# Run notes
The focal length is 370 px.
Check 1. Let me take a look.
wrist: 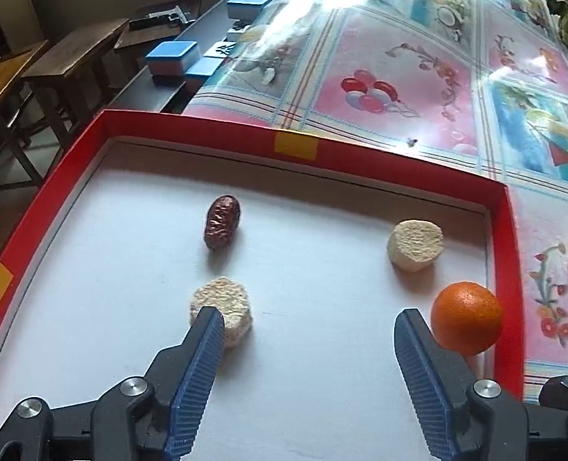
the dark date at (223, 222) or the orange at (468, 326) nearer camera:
The orange.
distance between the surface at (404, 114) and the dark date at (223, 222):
6.7 inches.
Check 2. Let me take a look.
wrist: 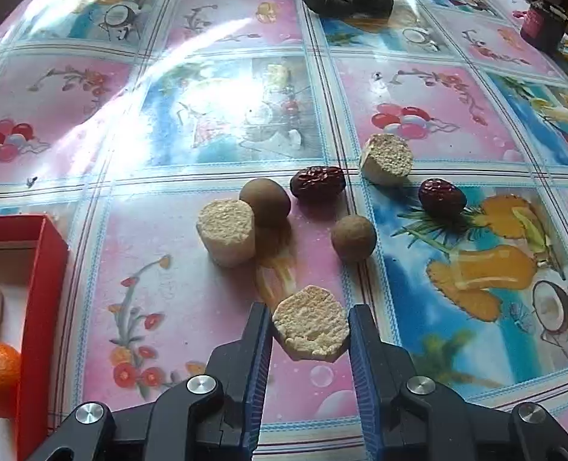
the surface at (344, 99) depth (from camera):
10.0 inches.
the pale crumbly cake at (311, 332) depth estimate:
4.3 inches.
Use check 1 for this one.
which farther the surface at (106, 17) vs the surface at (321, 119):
The surface at (106, 17).
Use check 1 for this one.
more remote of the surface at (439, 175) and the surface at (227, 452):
The surface at (439, 175).
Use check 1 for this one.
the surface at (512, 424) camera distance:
2.4 inches.
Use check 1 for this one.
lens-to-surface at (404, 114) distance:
10.4 inches.
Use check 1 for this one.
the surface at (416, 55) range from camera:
11.2 inches.
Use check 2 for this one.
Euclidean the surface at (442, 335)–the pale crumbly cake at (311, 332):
3.4 inches.
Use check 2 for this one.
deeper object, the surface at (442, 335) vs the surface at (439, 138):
The surface at (439, 138).
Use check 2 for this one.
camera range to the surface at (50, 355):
5.8 inches.
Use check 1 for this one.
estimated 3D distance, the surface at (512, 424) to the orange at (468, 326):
3.4 inches.
